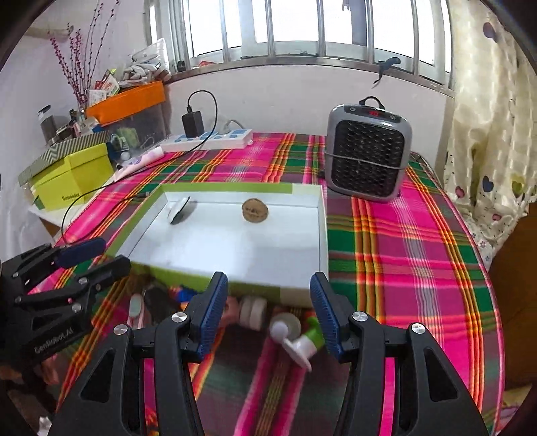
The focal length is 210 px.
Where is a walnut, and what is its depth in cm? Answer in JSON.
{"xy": [254, 210], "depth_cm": 24.6}
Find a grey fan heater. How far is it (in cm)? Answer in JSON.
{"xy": [368, 157], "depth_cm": 23.5}
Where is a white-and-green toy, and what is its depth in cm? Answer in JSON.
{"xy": [302, 342], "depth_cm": 13.0}
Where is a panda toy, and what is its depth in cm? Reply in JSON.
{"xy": [179, 210], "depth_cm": 25.4}
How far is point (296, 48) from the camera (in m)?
0.427
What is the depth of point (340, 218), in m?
0.258
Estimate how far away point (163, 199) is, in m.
0.297
